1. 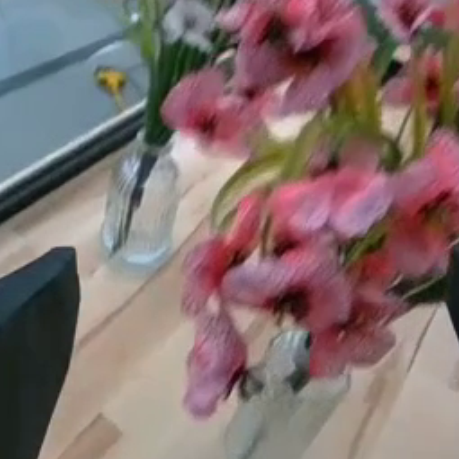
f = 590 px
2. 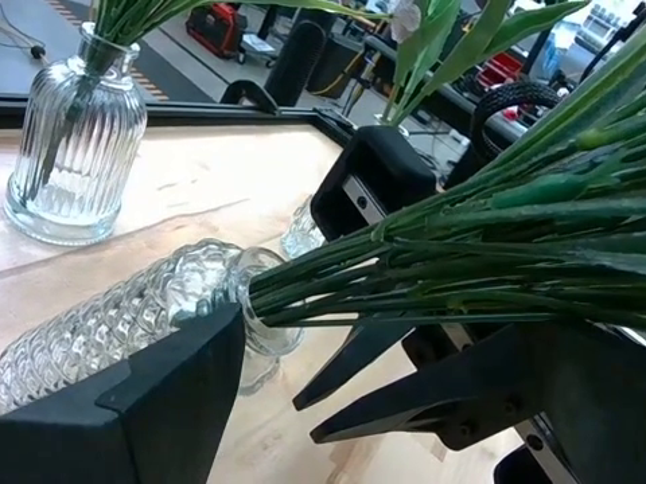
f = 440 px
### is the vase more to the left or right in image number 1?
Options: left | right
left

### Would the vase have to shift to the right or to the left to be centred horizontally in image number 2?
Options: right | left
right

